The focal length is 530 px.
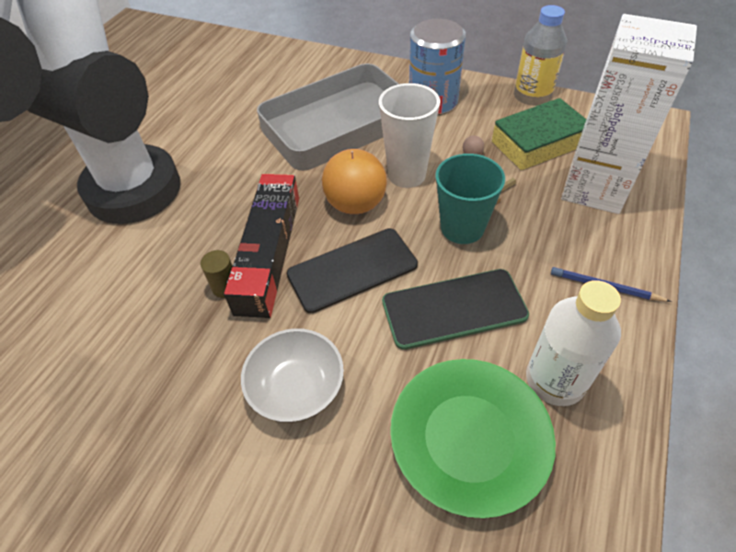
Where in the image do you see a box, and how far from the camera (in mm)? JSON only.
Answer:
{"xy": [263, 247], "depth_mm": 584}

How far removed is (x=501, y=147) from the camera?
2.379 ft

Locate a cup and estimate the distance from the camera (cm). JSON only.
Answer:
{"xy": [408, 132], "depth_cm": 61.5}

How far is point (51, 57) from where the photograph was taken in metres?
0.529

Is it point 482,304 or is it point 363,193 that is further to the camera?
point 363,193

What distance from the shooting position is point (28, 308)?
59.7 centimetres

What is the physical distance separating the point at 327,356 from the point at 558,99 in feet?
1.612

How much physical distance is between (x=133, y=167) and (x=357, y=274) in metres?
0.303

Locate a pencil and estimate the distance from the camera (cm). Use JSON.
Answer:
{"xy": [618, 286], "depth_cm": 57.7}

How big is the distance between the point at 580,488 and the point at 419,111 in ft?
1.476

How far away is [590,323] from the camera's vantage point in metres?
0.420

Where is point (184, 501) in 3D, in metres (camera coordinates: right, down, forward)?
(-0.160, 0.196, 0.465)

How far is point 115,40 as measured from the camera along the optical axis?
3.120ft

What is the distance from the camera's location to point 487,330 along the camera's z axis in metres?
0.556

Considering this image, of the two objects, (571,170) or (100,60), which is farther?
(571,170)

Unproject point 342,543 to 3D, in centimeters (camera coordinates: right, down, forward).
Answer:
(-2.1, 22.0, 44.0)

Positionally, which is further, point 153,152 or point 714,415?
point 714,415

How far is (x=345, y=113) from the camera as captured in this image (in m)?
0.791

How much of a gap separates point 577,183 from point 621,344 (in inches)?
8.13

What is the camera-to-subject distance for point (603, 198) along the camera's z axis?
0.645m

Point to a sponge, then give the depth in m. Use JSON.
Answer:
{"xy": [539, 132], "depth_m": 0.698}
